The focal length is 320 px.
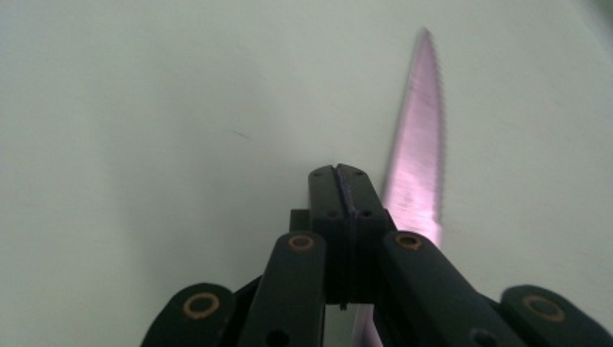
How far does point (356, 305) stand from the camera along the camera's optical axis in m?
0.086

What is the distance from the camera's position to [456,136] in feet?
0.358

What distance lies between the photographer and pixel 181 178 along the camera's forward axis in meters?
0.118

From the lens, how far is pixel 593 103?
0.105 metres

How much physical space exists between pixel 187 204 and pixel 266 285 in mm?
70

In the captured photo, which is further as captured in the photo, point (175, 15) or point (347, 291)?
point (175, 15)

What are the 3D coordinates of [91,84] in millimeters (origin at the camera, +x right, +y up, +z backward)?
(-90, 37, -130)

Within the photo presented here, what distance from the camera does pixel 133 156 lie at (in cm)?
12.2

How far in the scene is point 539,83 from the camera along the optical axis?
0.356 ft

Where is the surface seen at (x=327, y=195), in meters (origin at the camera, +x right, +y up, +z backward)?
(0.006, -0.006, -0.083)

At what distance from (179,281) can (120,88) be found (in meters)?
0.081

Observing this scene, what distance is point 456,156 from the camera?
108 mm

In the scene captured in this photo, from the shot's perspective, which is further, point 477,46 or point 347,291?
point 477,46

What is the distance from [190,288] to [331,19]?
4.20 inches

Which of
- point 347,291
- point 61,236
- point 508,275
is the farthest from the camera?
point 61,236

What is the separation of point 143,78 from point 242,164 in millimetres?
56

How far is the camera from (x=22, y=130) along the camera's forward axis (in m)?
0.131
